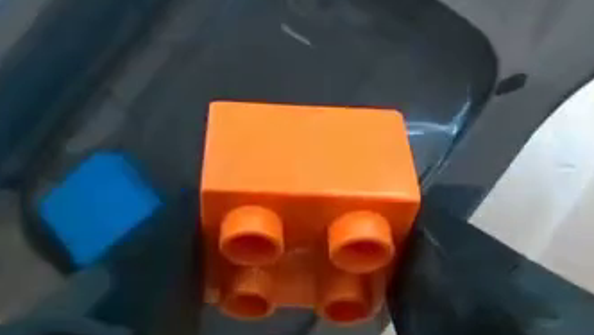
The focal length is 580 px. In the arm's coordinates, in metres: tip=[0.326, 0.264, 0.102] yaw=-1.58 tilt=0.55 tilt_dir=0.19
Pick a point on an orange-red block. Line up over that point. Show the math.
Orange-red block: pixel (312, 192)
Spot straight below the gripper: (295, 215)
Offset right in the image ~ 0.004 m
Offset up in the image ~ 0.003 m
Image right, in the arm's axes = (cos(yaw), sin(yaw)) = (cos(-1.58), sin(-1.58)) = (-0.009, -1.000)
Image up, in the arm's axes = (-sin(yaw), cos(yaw)) = (1.000, -0.009)
Move = offset right * image right + offset up * image up = 0.004 * (-0.009, -1.000) + 0.003 * (1.000, -0.009) = (0.003, -0.004) m
Target = tip + move = (0.326, 0.264) + (0.003, -0.004) = (0.329, 0.260) m
Length of the move = sqrt(0.003**2 + (-0.004)**2) = 0.005 m
Lined up to begin with (within 0.02 m)? 0.005 < 0.02, so yes
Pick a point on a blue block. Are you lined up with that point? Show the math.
Blue block: pixel (104, 199)
Spot straight below the gripper: (295, 215)
Offset right in the image ~ -0.065 m
Offset up in the image ~ 0.007 m
Image right, in the arm's axes = (cos(yaw), sin(yaw)) = (cos(-1.58), sin(-1.58)) = (-0.009, -1.000)
Image up, in the arm's axes = (-sin(yaw), cos(yaw)) = (1.000, -0.009)
Move = offset right * image right + offset up * image up = -0.065 * (-0.009, -1.000) + 0.007 * (1.000, -0.009) = (0.008, 0.065) m
Target = tip + move = (0.326, 0.264) + (0.008, 0.065) = (0.334, 0.329) m
Length of the move = sqrt(0.008**2 + 0.065**2) = 0.065 m
Lined up (within 0.02 m)? 0.065 >= 0.02, so no
